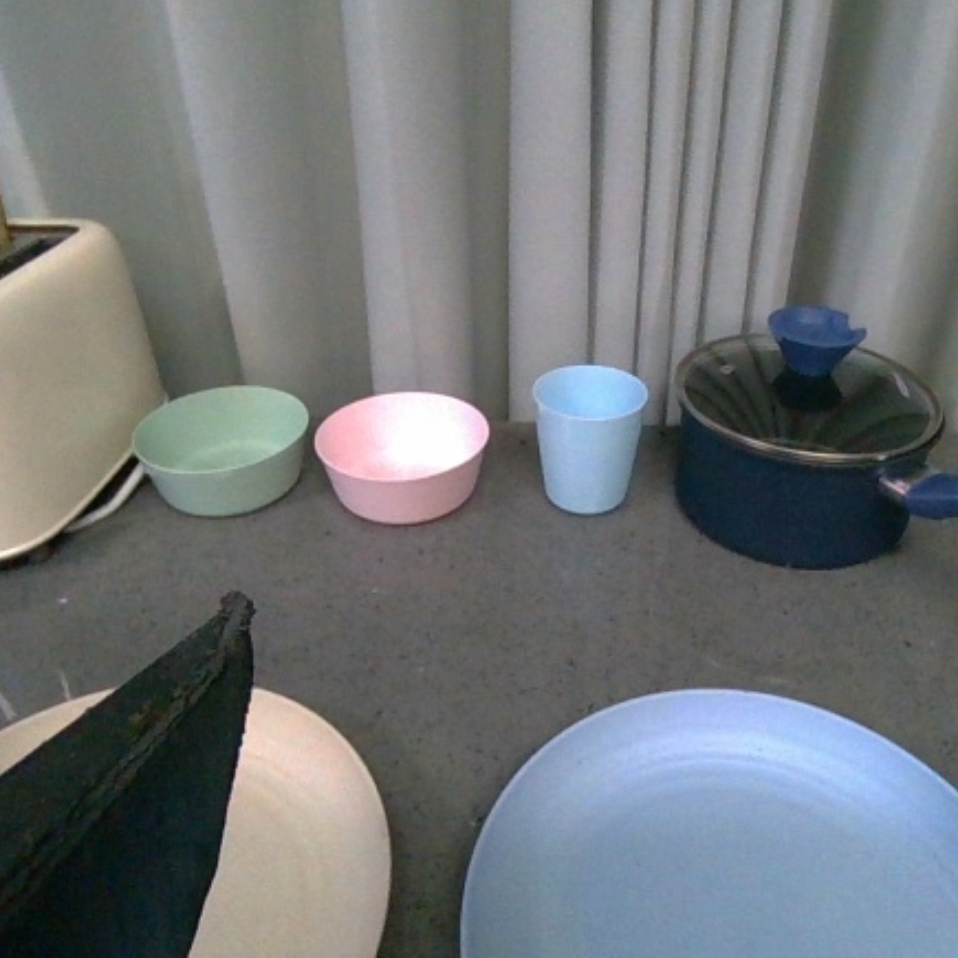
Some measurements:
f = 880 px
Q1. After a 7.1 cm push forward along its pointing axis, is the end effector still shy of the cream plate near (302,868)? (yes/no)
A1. yes

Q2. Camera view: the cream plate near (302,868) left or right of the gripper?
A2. Left.

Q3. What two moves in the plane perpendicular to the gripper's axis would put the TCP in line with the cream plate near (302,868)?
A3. 10.3 cm left and 25.9 cm down.

